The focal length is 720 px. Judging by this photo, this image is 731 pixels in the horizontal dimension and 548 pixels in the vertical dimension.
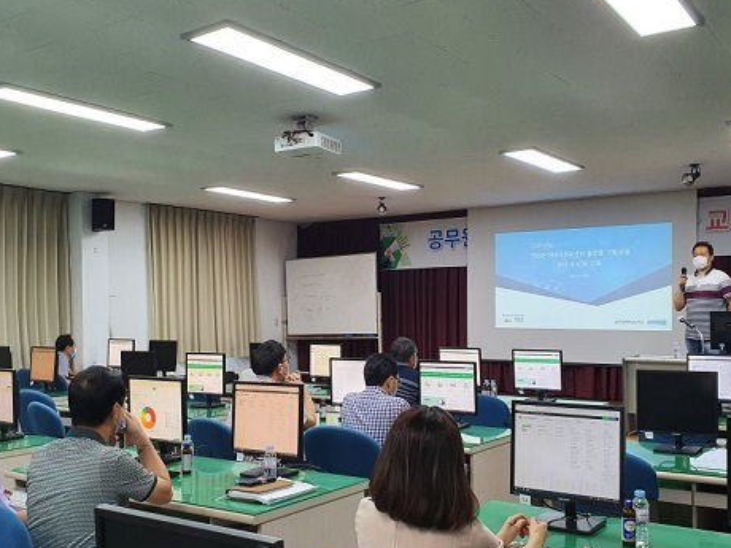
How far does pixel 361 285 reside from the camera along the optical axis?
35.3 feet

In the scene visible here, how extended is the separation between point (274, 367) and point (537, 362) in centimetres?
288

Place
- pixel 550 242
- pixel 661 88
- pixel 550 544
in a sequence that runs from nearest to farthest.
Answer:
1. pixel 550 544
2. pixel 661 88
3. pixel 550 242

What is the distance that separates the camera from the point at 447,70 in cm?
413

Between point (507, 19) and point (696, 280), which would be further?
point (696, 280)

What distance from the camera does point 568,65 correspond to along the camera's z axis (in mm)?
4063

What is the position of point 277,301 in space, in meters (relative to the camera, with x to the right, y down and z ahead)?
(-1.37, 0.43, 11.28)

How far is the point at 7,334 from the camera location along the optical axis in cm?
784

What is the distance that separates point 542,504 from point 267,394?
1472mm

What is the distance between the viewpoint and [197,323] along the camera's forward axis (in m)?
9.81

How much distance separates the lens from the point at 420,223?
10667 millimetres

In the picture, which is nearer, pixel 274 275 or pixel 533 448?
pixel 533 448

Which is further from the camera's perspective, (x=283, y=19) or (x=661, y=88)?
(x=661, y=88)

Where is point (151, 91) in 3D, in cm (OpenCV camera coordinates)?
(-131, -112, 451)

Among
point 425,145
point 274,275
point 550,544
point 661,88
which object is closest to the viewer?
point 550,544

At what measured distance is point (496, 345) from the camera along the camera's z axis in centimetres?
975

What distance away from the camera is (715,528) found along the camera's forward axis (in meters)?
3.74

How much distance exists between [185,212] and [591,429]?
792 centimetres

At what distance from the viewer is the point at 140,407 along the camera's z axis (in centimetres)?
415

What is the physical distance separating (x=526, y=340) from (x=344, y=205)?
9.96 feet

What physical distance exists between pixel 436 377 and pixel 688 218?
4533mm

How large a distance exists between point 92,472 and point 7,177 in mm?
5866

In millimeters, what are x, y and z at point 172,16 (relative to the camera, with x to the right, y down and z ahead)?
(-875, -1167, 3360)
